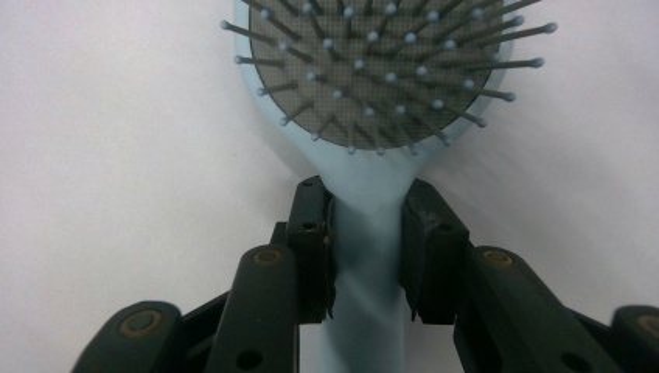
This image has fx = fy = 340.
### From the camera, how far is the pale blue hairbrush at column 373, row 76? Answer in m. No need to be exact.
0.07 meters

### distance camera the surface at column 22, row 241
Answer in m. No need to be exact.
0.10 meters

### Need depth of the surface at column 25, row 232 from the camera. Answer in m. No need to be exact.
0.10 meters

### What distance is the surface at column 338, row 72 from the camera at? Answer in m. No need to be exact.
0.07 meters

